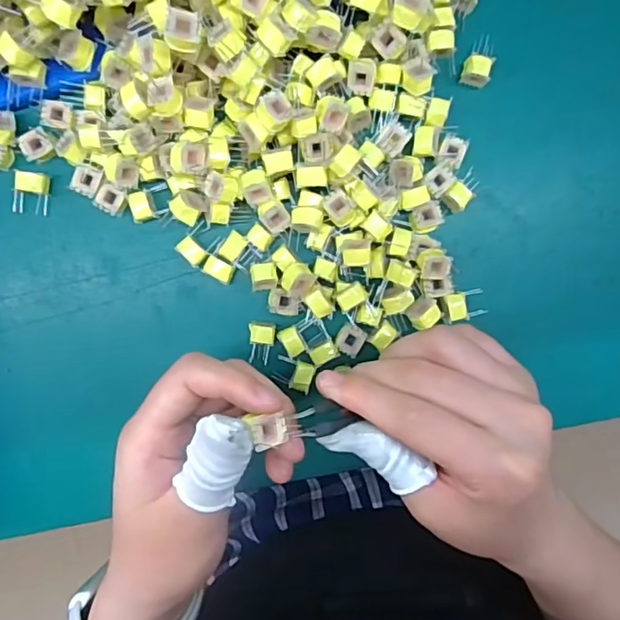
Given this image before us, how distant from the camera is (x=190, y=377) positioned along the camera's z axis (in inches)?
8.55

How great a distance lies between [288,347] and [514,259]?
0.141 m

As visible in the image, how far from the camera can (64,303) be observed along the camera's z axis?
0.303m

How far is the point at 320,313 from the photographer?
0.281 m

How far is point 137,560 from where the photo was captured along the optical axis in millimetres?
233

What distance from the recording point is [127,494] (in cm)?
22.5

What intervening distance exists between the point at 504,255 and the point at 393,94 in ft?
0.362

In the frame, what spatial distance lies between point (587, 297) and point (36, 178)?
318 millimetres

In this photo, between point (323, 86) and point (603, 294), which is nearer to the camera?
point (323, 86)

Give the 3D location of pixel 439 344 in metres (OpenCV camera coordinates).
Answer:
(0.056, 0.015, 0.232)

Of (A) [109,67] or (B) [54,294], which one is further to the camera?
(B) [54,294]

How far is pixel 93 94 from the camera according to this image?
28.0 centimetres

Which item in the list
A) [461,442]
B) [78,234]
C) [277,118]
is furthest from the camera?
[78,234]

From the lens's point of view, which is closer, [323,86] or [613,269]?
[323,86]

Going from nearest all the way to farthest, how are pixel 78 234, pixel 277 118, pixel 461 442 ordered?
pixel 461 442, pixel 277 118, pixel 78 234

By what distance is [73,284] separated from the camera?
0.303m

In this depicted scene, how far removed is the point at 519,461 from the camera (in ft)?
0.663

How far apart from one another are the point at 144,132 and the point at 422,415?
195 mm

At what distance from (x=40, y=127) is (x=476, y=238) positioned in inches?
9.76

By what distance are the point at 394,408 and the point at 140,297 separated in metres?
0.165

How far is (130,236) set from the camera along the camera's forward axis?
0.302 m

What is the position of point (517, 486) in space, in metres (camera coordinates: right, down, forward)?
(0.079, 0.067, 0.202)

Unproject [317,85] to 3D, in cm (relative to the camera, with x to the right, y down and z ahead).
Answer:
(0.4, -11.6, 27.4)
